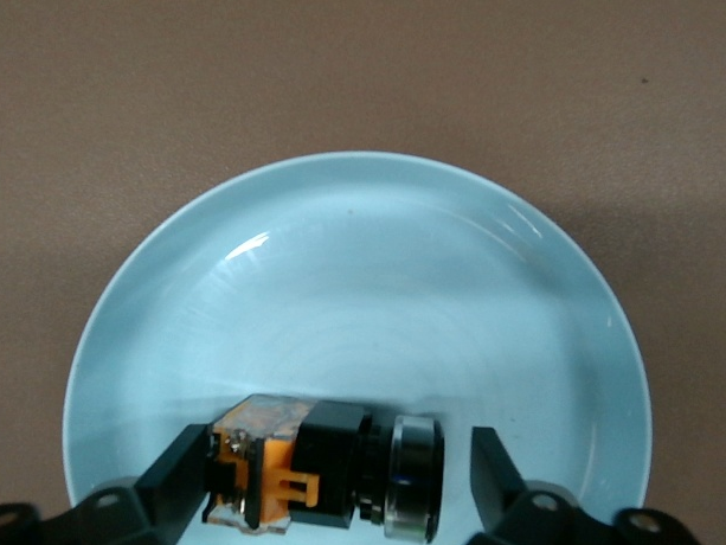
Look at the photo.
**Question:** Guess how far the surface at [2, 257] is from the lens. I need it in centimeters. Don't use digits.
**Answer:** sixteen centimetres

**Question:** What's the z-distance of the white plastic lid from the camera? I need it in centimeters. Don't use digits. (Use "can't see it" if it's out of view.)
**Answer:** can't see it

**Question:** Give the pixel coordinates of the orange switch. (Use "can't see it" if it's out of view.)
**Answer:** [323, 472]

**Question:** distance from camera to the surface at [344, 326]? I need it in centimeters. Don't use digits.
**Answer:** sixteen centimetres

